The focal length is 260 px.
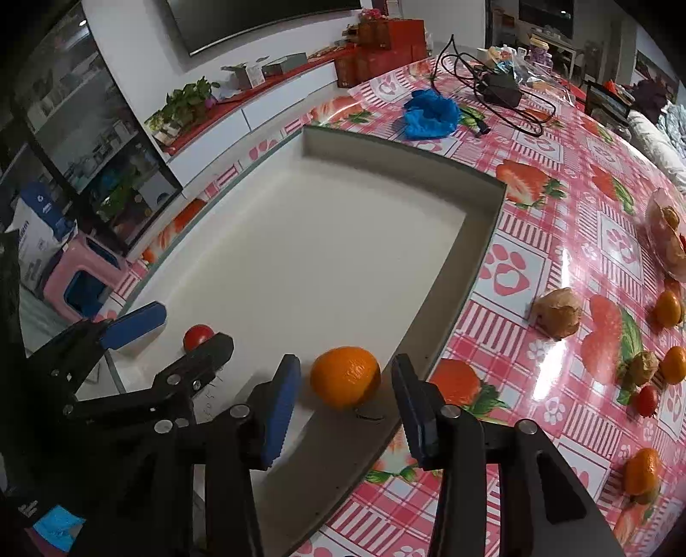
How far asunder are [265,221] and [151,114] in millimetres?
1528

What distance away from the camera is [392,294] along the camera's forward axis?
0.17 metres

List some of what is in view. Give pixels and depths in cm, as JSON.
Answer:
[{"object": "orange", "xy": [345, 377], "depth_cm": 12.0}, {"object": "pink strawberry-print tablecloth", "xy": [557, 239], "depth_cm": 17.0}]

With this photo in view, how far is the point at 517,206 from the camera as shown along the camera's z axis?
0.19 m

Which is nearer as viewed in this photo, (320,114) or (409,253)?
(409,253)

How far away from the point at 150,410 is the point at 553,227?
0.30 metres

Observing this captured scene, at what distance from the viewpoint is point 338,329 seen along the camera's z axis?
16.3cm

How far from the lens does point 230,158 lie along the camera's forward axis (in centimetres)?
127.5

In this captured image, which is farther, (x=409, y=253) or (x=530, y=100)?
(x=530, y=100)

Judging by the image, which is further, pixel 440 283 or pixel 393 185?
pixel 393 185

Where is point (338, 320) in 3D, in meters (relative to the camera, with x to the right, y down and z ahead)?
(-0.004, 0.017, 0.166)

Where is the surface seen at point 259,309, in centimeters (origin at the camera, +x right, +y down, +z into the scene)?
(-6.0, 1.2, 17.7)

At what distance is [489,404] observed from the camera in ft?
0.42

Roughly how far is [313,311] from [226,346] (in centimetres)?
6.1

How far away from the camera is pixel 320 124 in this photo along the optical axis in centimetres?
27.3

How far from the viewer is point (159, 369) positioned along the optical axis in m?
0.17

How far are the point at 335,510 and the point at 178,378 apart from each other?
9.2 cm

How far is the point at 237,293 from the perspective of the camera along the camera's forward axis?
18.7cm
